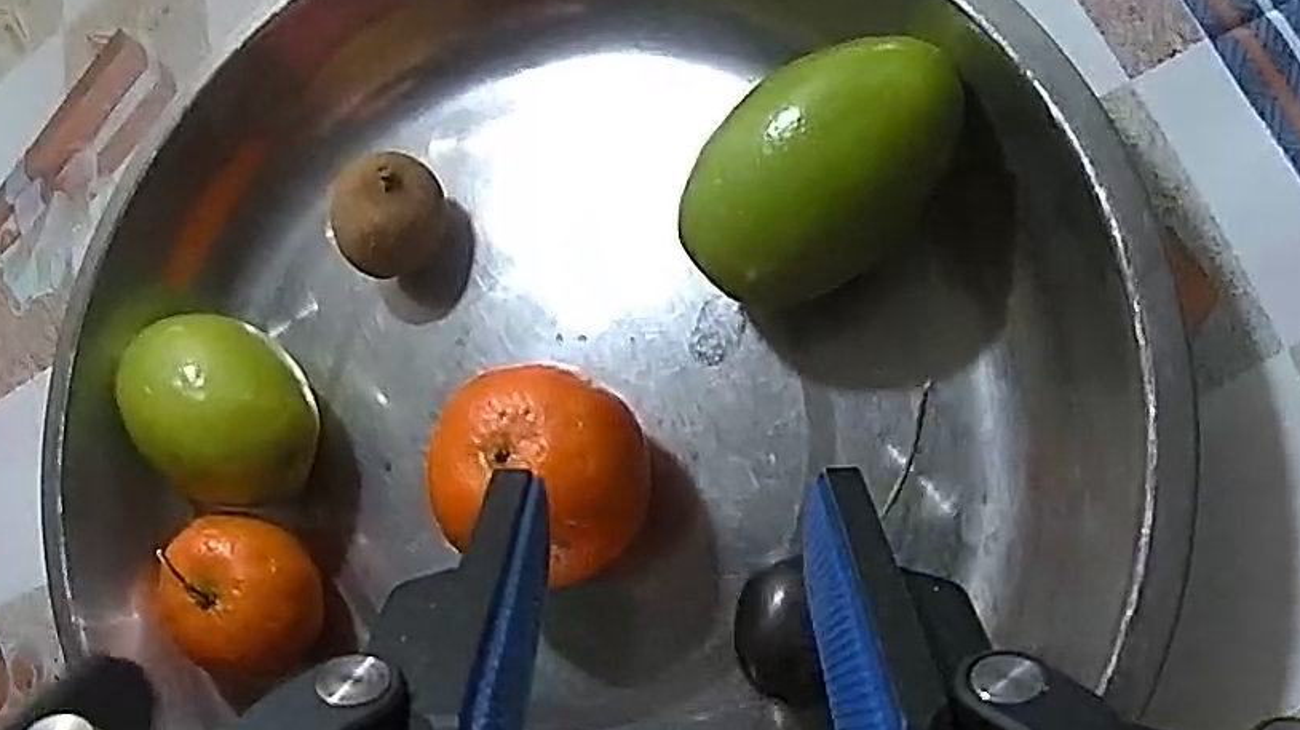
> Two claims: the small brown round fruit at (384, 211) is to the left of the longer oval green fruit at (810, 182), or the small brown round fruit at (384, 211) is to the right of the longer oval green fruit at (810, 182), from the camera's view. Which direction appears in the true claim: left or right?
Left.
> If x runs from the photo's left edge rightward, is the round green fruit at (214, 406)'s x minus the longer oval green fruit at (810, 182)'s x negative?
Yes.
